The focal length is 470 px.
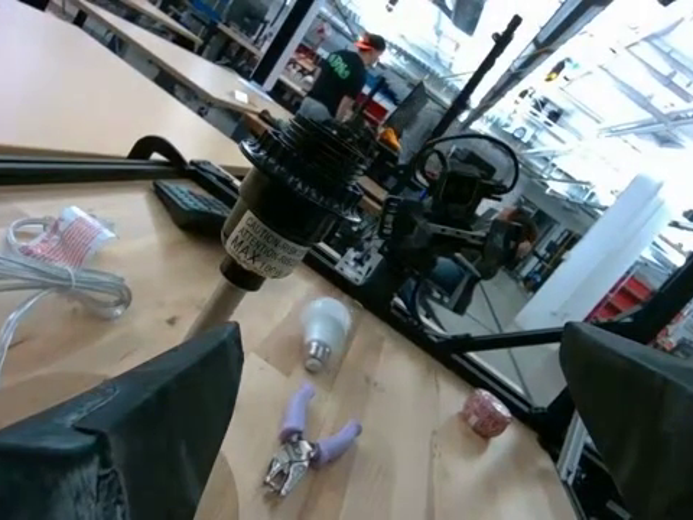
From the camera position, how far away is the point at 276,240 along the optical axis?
0.182 metres

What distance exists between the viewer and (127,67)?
4.575ft

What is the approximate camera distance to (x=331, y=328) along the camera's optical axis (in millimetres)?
562

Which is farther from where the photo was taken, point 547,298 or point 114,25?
point 547,298

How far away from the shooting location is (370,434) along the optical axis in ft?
1.526

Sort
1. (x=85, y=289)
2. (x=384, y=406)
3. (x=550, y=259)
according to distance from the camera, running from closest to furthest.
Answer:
(x=85, y=289) → (x=384, y=406) → (x=550, y=259)

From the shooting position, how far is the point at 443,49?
469.4cm

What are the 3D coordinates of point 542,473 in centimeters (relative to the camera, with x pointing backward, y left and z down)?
(-63.0, -27.0, 29.5)

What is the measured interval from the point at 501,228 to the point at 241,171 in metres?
0.794

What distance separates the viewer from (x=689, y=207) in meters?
3.714

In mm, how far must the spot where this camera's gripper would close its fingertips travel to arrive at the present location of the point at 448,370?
686

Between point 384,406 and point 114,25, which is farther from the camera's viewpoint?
point 114,25

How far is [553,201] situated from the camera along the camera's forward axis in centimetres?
493.6

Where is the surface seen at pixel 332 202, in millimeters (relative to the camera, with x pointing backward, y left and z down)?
(-181, 5, -22)

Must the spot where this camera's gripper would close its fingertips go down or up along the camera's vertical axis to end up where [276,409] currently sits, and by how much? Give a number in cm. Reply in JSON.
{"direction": "down", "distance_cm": 11.1}

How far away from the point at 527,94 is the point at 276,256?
215.81 inches

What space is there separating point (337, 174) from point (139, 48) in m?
2.320

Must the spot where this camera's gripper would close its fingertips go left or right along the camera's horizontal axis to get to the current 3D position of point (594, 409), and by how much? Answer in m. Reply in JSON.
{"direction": "right", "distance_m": 0.035}

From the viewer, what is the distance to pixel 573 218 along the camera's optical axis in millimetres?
4832

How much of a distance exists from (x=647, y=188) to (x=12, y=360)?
14.869ft

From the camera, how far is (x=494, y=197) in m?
0.615

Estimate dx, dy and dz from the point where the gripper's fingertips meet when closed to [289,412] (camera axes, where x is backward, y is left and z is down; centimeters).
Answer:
(-28.7, 6.3, 10.9)

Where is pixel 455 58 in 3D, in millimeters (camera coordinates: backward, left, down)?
(-4682, -1101, -2033)

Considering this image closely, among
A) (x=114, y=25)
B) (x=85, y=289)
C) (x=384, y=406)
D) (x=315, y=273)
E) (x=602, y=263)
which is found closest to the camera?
(x=85, y=289)

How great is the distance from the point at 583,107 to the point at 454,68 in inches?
56.11

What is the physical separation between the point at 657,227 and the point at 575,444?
3.886 metres

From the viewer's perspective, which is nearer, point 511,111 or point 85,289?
point 85,289
